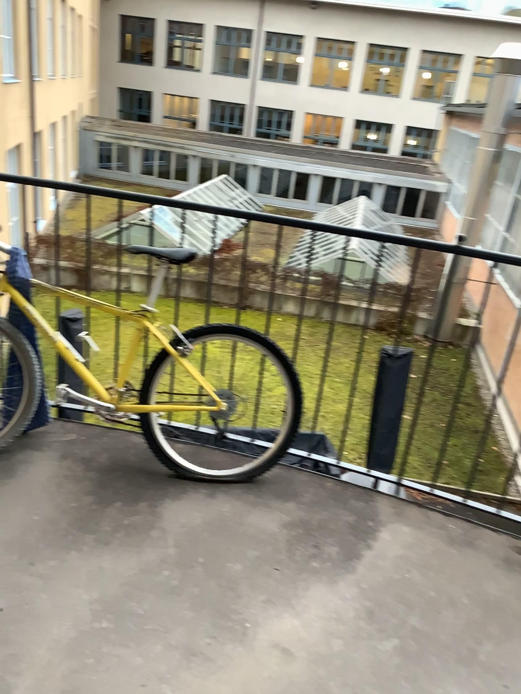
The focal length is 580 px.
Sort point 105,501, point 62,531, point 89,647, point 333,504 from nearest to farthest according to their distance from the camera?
point 89,647 < point 62,531 < point 105,501 < point 333,504

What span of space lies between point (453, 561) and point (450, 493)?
0.32m

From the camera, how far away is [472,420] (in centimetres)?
216

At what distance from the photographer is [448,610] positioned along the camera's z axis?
1.81 metres

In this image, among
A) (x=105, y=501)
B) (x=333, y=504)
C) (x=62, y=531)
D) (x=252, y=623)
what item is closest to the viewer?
(x=252, y=623)

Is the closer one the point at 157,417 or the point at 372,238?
the point at 372,238

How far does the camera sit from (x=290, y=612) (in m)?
1.73

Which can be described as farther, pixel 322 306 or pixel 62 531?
pixel 322 306

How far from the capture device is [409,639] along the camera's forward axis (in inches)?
66.6

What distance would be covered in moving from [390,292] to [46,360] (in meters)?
1.35

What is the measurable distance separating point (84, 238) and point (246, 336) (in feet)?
2.51

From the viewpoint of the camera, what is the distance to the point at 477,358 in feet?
6.94

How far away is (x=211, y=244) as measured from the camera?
7.23 ft

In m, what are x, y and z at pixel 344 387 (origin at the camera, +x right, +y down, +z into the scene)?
(0.34, 0.19, 2.30)

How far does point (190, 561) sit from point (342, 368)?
0.92m

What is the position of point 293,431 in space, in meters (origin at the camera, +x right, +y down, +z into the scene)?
(0.14, 0.37, 2.33)

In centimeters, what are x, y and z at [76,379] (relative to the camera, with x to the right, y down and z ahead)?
(-78, 17, 244)

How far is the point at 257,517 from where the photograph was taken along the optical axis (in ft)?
6.91

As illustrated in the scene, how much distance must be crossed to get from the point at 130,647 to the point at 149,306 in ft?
3.86

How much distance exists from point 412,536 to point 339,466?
1.32 feet

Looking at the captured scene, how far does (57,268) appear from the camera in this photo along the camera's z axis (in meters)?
2.30

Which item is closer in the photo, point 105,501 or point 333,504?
point 105,501

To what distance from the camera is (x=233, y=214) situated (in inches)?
85.2
